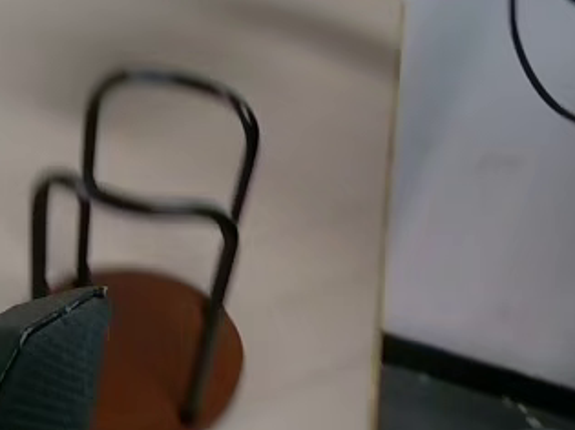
Q1. From where this photo was taken, how far away is the spot at (57,390), in centimeters? No need to be exact. Digits only.
A1. 8

Q2. The spot at (92,376) is how far from the spot at (360,230), in centimeters? No need to be exact. Digits only.
A2. 35

Q3. Is the spot at (360,230) farther from the camera than the spot at (92,376), or is it the other way around?
A3. spot at (360,230)

Q4. The spot at (353,401) closer than 20 cm to the lens? Write 1 for yes and 0 for no.
A4. 0

Q5. Checking: how far is the spot at (84,303) from my camera right now, in centimeters? No need to be exact. Digits only.
A5. 9

Q6. Distance of the spot at (347,261) from the lens, in centimeters? No need to be exact. Digits only.
A6. 41

